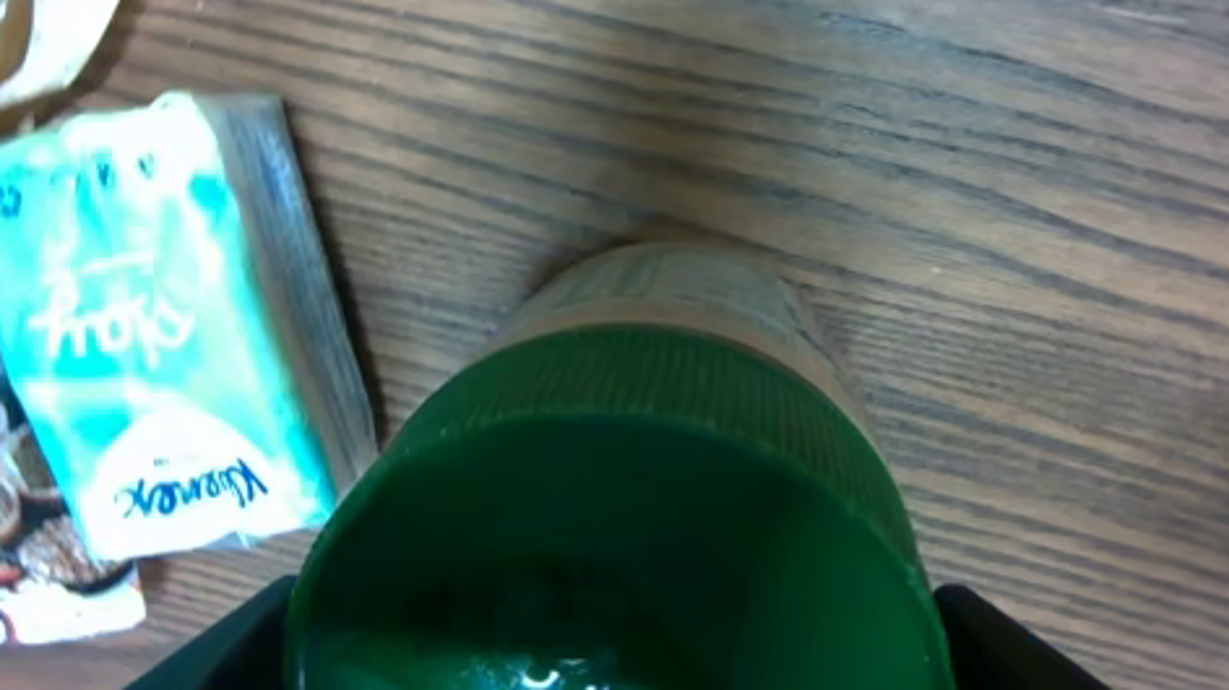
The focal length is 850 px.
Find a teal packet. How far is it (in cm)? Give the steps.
Location: (136, 233)
Opposite edges: (100, 116), (227, 543)
Size in pixels = √((227 - 100)² + (543 - 116)²) = 445 px
Real size ≈ 7.5 cm
Depth = focal length · real size / size in pixels = 850 · 7.5 / 445 = 14.3 cm
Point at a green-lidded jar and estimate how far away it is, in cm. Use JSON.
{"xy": [615, 607], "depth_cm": 7.2}
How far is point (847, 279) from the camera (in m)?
0.15
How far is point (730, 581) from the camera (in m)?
0.07
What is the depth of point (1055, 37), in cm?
13.9
